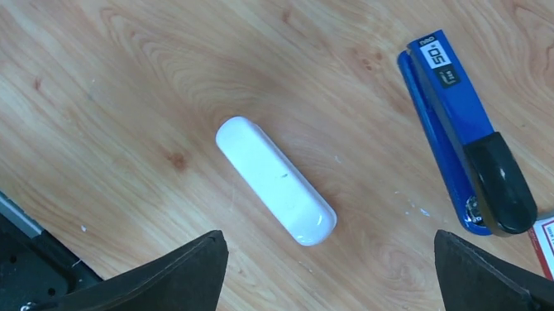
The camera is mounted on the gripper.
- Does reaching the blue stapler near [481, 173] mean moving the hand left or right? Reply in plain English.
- Right, as far as I can tell.
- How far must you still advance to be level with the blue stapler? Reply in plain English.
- Looks like 0.070 m.
